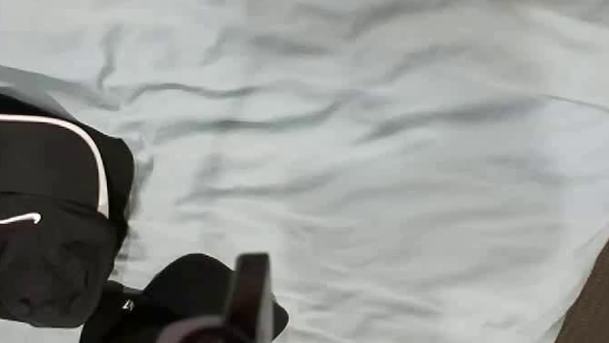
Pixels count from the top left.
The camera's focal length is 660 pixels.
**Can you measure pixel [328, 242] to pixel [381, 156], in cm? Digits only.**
12.2

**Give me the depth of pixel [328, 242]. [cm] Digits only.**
69.9

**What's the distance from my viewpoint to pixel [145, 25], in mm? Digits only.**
588

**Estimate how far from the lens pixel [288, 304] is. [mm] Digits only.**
759

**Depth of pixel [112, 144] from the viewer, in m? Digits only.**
0.659

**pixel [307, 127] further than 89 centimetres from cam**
No.

